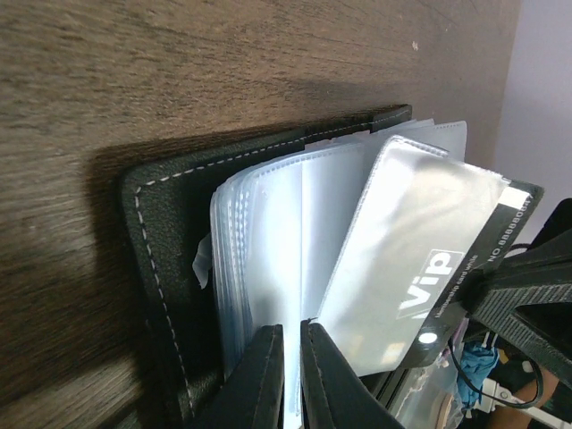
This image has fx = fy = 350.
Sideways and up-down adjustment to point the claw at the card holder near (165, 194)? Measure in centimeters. 2.3 centimetres left, then 4.9 centimetres up
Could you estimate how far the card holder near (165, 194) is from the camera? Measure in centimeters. 6.4 centimetres
